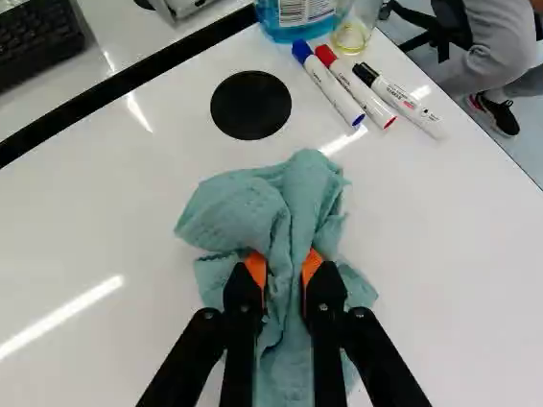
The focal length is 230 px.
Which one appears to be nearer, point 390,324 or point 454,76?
point 390,324

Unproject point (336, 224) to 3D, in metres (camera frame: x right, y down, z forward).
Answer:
(0.043, 0.014, 0.147)

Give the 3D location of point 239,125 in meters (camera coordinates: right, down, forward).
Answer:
(-0.034, -0.085, 0.257)

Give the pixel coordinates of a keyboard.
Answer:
(17, 49)

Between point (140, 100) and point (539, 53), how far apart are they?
1105mm

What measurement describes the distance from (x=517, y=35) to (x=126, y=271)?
104.8 centimetres

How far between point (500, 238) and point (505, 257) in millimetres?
18

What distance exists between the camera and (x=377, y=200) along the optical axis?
224 mm

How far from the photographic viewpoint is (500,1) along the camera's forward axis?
601 millimetres

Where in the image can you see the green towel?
(299, 193)

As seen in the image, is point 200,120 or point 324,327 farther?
point 200,120

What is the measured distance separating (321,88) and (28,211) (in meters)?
0.335

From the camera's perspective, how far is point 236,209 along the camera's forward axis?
128mm

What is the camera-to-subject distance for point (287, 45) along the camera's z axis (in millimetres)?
286

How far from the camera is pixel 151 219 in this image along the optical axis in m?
0.233

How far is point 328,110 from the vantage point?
0.843ft

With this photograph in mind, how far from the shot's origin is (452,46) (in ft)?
3.688

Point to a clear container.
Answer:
[358, 20]

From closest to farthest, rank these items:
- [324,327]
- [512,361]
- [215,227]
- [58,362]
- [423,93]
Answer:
[324,327] < [215,227] < [512,361] < [58,362] < [423,93]

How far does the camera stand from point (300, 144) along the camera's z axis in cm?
24.7
